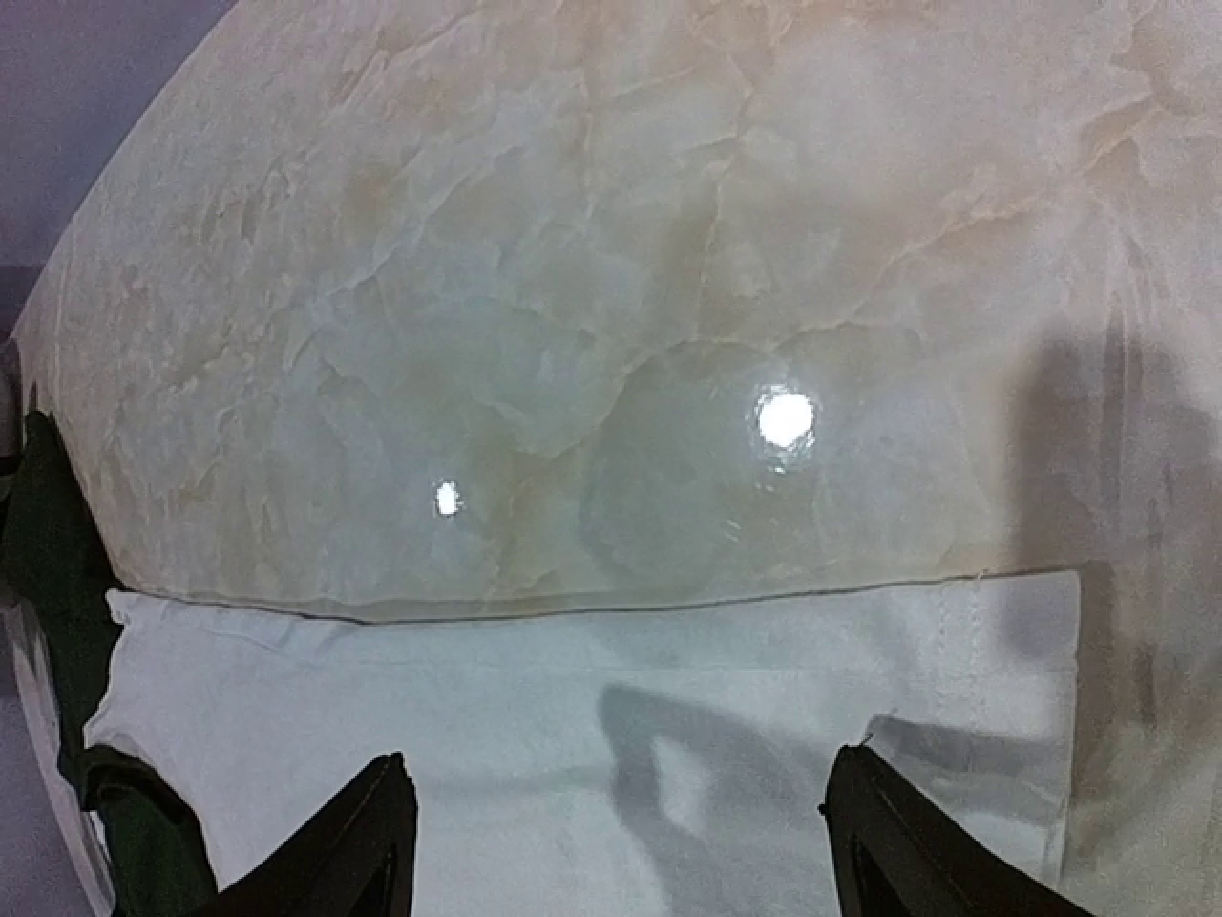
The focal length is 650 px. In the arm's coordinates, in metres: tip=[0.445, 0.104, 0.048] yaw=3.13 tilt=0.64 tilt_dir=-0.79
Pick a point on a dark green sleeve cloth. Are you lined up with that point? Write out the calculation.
Dark green sleeve cloth: at (52, 554)
Going straight down, the gripper lands at: (709, 708)
Offset right in the image ~ -0.405 m
Offset up in the image ~ -0.001 m
Image right, in the arm's axes = (cos(yaw), sin(yaw)) = (cos(3.13), sin(3.13)) = (-1.000, 0.012)
Image up, in the arm's axes = (-sin(yaw), cos(yaw)) = (-0.012, -1.000)
Move = offset right * image right + offset up * image up = -0.405 * (-1.000, 0.012) + (-0.001) * (-0.012, -1.000) = (0.405, -0.004) m
Target = tip + move = (0.445, 0.104) + (0.405, -0.004) = (0.850, 0.100) m
Distance to move = sqrt(0.405**2 + (-0.004)**2) = 0.405 m
Lined up (within 0.02 m)? 0.405 >= 0.02, so no
